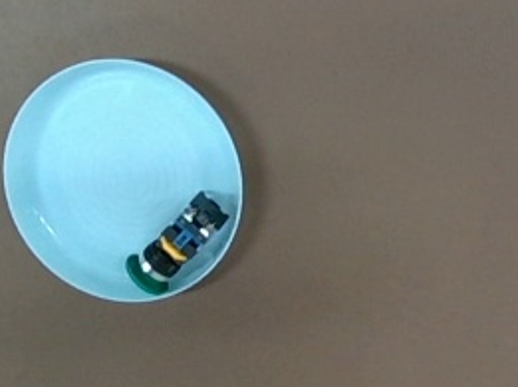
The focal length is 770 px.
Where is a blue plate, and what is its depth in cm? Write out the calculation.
Location: (112, 145)
Endpoints: (124, 60), (124, 300)
Span in the image = 300 − 60 = 240 px
True span ≈ 18.2 cm
Distance from the camera = focal length × true span ÷ span in the image = 770 × 18.2 ÷ 240 = 58.4 cm
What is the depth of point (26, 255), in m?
0.611
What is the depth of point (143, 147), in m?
0.578
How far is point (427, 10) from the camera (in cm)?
53.6
